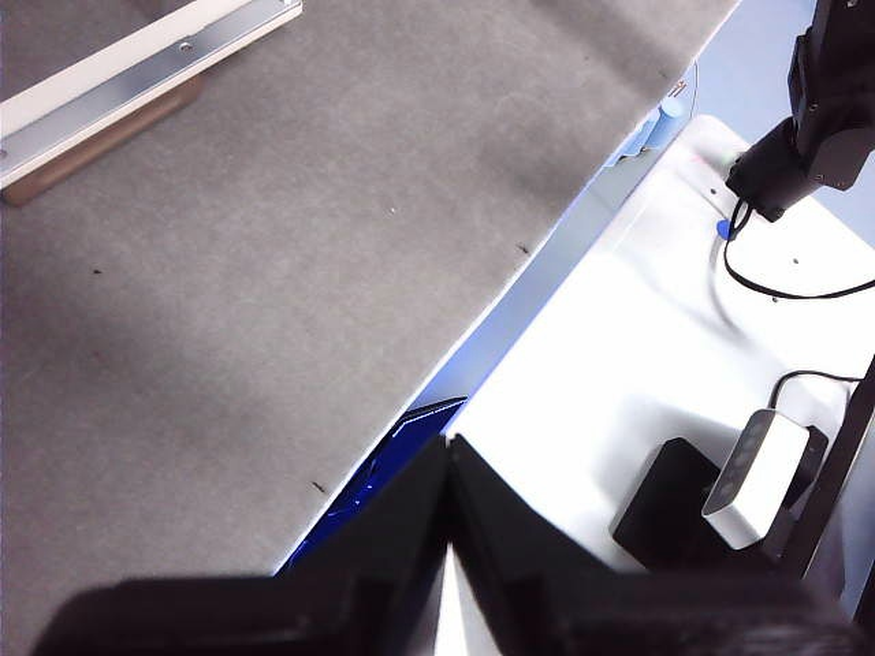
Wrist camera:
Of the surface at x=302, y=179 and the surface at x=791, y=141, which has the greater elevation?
the surface at x=791, y=141
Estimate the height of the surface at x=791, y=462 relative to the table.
around 11.6 cm
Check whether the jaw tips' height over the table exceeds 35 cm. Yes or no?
no
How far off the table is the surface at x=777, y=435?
around 11.5 cm
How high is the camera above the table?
around 36.5 cm
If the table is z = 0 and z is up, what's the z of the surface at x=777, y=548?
around 11.5 cm
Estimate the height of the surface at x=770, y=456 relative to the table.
around 11.6 cm
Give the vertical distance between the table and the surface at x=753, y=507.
around 11.8 cm
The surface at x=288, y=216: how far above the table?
around 0.0 cm
